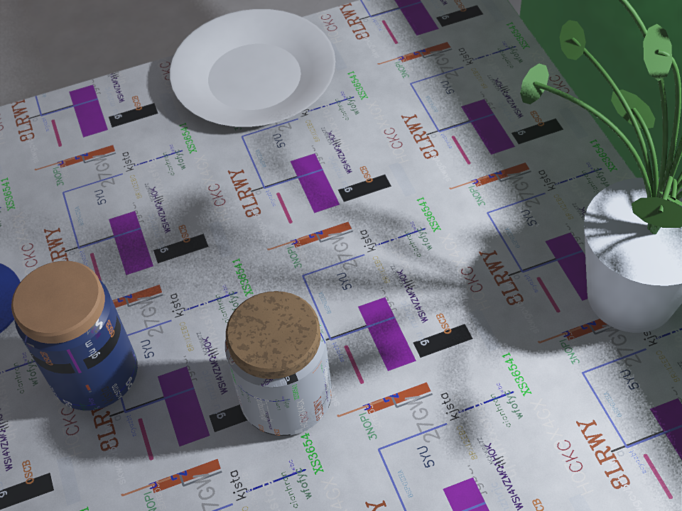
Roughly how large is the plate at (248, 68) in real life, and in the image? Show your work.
Real span ≈ 17.8 cm
Endpoints: (170, 68), (334, 68)
Apparent span = 334 − 170 = 164 px
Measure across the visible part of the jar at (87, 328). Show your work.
Real span ≈ 7.5 cm
Endpoints: (33, 356), (118, 314)
Apparent span = √((118 − 33)² + (356 − 314)²) = 95 px
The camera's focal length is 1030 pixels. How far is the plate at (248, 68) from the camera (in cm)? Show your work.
Depth = focal length × real span ÷ apparent span = 1030 × 17.8 ÷ 164 = 111.8 cm
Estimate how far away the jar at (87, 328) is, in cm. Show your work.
Depth = focal length × real span ÷ apparent span = 1030 × 7.5 ÷ 95 = 81.3 cm
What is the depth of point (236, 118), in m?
1.073
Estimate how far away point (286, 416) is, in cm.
84.1
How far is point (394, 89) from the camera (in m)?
1.106
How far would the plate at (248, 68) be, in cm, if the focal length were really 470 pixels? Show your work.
Depth = focal length × real span ÷ apparent span = 470 × 17.8 ÷ 164 = 51.0 cm
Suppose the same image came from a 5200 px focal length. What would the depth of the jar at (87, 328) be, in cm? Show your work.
Depth = focal length × real span ÷ apparent span = 5200 × 7.5 ÷ 95 = 410.5 cm
